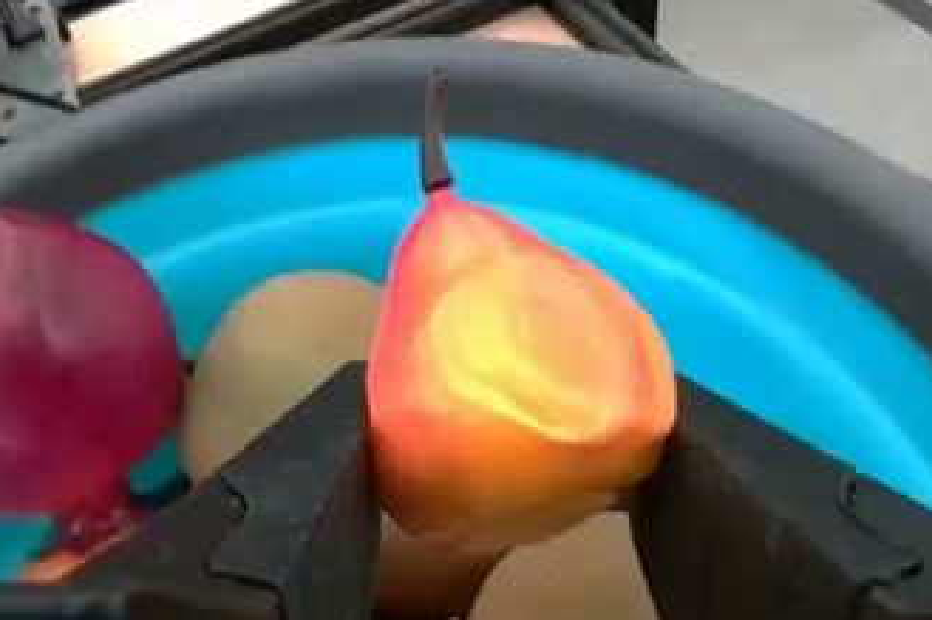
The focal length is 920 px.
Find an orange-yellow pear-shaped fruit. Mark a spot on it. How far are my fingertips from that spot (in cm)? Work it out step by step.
Where the fingertips would meet: pixel (495, 396), depth ≈ 10.9 cm
Orange-yellow pear-shaped fruit: pixel (508, 363), depth ≈ 8.7 cm
Forward = object depth - fingertip depth = 8.7 - 10.9 = -2.2 cm
Right of the fingertips ≈ -0.1 cm
Down from the fingertips ≈ -0.7 cm
Straight-line distance = √(forward² + right² + down²) = √((-2.2)² + (-0.1)² + (-0.7)²) = 2.3 cm
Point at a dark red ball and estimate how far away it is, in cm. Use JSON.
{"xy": [21, 375], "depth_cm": 13.1}
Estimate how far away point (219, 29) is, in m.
0.580
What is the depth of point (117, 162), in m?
0.167
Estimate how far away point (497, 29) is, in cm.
56.5
